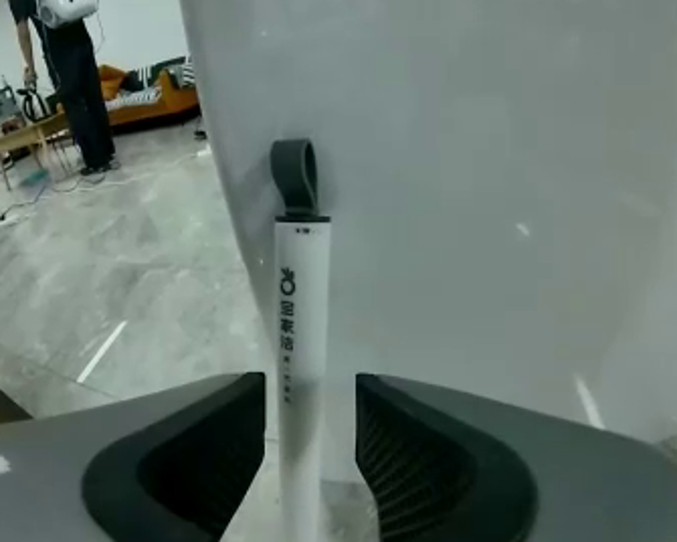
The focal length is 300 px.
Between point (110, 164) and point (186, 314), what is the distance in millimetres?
1725

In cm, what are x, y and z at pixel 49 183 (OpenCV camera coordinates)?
(-204.7, -54.8, 155.7)

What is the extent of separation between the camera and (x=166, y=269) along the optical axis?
0.780 metres

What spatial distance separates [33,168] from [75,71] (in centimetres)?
158.7

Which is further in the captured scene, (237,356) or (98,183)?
(98,183)

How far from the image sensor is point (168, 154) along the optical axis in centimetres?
165.0

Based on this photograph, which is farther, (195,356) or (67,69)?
(67,69)

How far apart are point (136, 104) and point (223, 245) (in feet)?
8.057

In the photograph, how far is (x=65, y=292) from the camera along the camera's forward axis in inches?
28.07

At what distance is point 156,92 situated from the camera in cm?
214.4

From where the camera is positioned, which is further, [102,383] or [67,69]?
[67,69]

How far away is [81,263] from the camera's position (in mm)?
816

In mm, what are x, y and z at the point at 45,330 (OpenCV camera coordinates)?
(-757, 190, 603)

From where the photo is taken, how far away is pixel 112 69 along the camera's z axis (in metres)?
2.272

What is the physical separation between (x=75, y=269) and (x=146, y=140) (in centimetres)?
181.0

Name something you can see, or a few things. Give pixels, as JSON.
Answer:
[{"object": "white bathtub", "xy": [532, 102]}]

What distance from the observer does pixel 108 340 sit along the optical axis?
0.591 metres

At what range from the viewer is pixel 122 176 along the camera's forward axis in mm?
1430
